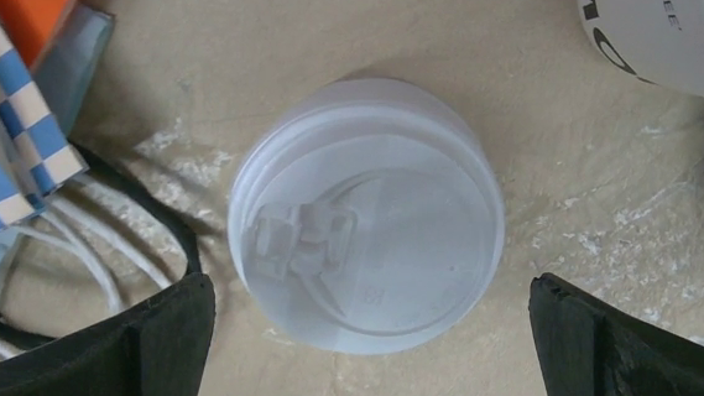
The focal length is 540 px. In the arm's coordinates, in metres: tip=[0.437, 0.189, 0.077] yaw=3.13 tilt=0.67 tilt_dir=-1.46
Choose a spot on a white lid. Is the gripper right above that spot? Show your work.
White lid: pixel (365, 234)
Where the gripper would land: (378, 263)
Error right in the picture ~ -0.004 m
Error up in the picture ~ 0.009 m
Picture right, in the arm's axes = (cos(yaw), sin(yaw)) = (cos(3.13), sin(3.13)) = (-1.000, 0.012)
Picture up, in the arm's axes = (-sin(yaw), cos(yaw)) = (-0.012, -1.000)
Move = error right * picture right + error up * picture up = -0.004 * (-1.000, 0.012) + 0.009 * (-0.012, -1.000) = (0.004, -0.009) m
Goal = tip + move = (0.437, 0.189) + (0.004, -0.009) = (0.441, 0.180) m
Length of the move = sqrt(0.004**2 + (-0.009)**2) = 0.010 m
Lined up (within 0.02 m)? 0.010 < 0.02, so yes
